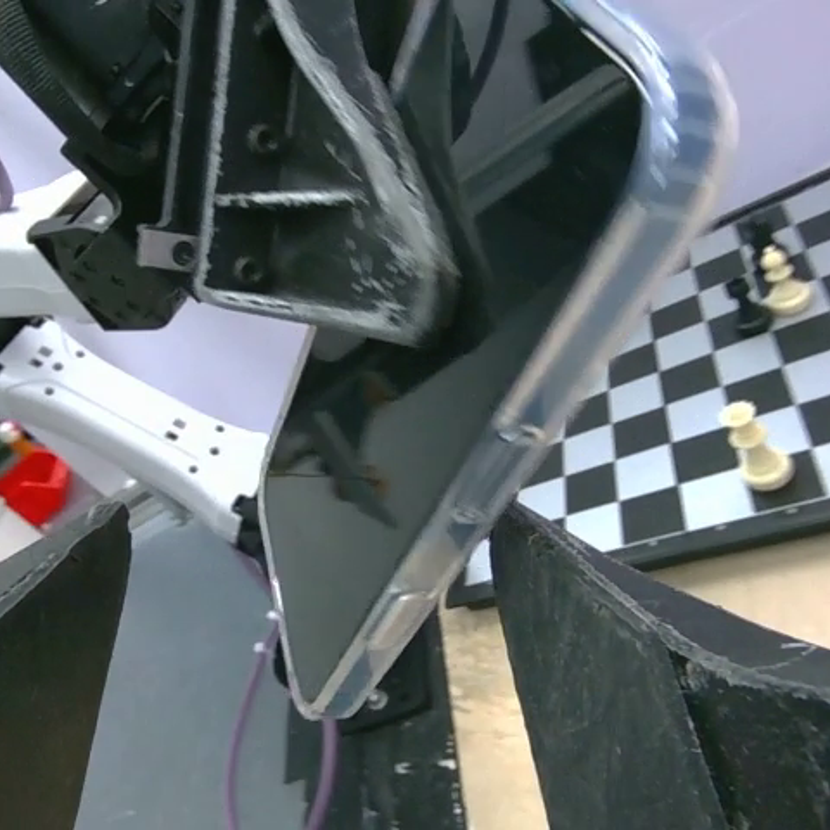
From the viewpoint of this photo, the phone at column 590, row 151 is 9.4 cm away.
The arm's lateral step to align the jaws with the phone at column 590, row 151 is 3.7 cm to the right.
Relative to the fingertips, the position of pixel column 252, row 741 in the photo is lower.
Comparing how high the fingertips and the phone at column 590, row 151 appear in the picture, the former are lower.
